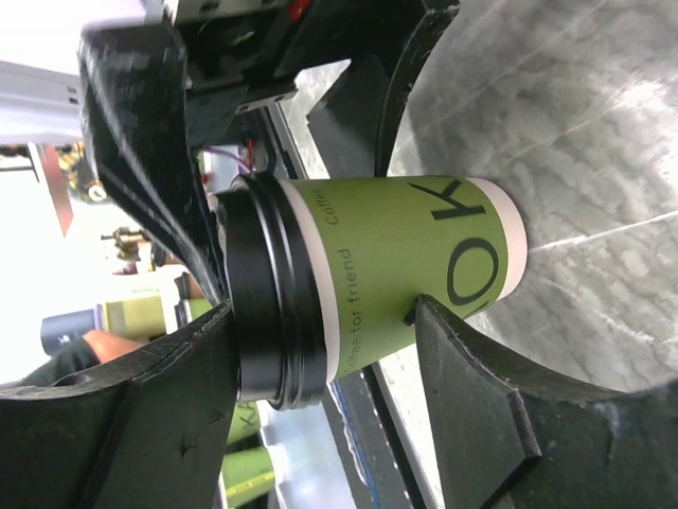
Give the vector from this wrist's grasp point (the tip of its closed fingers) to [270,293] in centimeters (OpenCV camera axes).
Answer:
(-1.7, -0.6, -2.7)

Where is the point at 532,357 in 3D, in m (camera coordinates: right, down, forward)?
(0.083, 0.047, 0.186)

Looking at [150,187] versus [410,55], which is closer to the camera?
[150,187]

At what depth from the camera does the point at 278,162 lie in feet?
1.53

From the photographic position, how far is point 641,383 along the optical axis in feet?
0.47

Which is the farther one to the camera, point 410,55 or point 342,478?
point 342,478

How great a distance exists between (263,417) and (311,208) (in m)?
0.68

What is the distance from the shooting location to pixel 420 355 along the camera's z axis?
14.3 centimetres

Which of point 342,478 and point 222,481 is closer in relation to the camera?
point 342,478

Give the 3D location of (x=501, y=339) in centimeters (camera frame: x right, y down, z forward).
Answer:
(7.5, 4.3, 20.2)

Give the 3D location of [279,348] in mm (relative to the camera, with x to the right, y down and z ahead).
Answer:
(-20, 29, 125)

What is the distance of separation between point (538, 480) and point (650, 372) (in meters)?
0.11

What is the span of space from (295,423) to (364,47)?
1.655ft

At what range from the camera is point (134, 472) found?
7.2 centimetres

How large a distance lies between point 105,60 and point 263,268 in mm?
65

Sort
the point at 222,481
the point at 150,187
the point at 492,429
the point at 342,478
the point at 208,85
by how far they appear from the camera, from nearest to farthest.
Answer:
the point at 492,429 → the point at 150,187 → the point at 208,85 → the point at 342,478 → the point at 222,481

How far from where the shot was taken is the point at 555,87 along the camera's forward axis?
15.8 centimetres

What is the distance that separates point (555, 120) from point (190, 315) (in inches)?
27.39

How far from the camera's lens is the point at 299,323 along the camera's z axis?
0.403 ft

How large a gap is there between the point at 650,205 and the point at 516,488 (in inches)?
4.35

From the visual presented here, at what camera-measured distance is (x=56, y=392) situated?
0.06m

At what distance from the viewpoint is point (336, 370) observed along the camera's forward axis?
138 mm

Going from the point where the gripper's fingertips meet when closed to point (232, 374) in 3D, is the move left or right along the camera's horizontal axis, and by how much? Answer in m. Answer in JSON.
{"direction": "left", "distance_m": 0.030}

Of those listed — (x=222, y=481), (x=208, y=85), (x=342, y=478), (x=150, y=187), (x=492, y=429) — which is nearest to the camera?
(x=492, y=429)

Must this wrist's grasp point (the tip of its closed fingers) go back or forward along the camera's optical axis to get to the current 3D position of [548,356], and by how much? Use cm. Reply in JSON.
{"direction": "forward", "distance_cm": 2.9}

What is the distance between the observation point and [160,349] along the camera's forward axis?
95mm

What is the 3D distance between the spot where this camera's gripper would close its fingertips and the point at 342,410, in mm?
274
